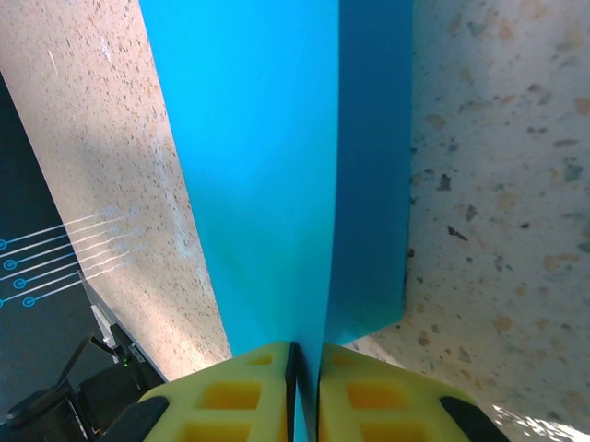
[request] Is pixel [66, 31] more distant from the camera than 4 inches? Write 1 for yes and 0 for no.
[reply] 1
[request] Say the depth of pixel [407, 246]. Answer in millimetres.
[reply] 79 millimetres
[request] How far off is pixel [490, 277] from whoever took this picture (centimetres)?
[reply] 6.7 centimetres
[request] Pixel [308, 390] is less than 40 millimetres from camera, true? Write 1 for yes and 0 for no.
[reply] 0
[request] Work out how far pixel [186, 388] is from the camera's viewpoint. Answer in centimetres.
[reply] 6.5 centimetres
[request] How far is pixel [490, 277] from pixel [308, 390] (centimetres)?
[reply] 4.8 centimetres
